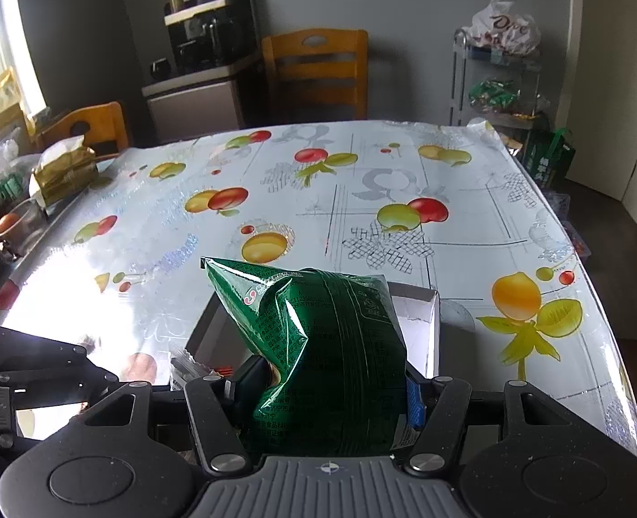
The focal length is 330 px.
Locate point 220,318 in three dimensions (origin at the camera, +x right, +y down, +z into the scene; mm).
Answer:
(-91, 54, 299)

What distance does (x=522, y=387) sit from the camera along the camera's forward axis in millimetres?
79

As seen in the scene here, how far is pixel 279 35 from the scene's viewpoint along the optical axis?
1154 mm

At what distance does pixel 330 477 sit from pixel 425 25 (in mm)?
1501

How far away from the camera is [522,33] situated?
0.833 m

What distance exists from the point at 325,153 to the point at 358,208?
0.172 meters

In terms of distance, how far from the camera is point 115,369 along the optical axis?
0.933 ft

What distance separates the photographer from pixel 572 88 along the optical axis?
108.7cm

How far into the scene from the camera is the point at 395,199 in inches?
16.89

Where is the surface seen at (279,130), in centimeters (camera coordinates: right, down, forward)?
(-8.0, -26.2, 64.8)

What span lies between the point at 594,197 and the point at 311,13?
1.938 metres

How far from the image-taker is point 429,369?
0.240 meters

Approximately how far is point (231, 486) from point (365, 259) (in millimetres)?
317

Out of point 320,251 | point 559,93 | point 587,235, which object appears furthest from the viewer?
point 587,235

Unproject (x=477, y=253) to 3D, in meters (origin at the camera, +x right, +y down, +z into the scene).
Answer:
(0.174, -0.008, 0.341)

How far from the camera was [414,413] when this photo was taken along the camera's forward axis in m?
0.097

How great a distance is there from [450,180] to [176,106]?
111.6 centimetres

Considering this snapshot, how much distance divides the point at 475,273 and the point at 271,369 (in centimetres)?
27.3

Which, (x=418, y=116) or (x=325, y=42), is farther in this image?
(x=418, y=116)

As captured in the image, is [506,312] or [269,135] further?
[269,135]

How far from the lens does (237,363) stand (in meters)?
0.275

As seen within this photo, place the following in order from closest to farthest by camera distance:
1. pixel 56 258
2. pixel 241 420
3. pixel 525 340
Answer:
pixel 241 420 → pixel 525 340 → pixel 56 258

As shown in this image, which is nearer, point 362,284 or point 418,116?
point 362,284
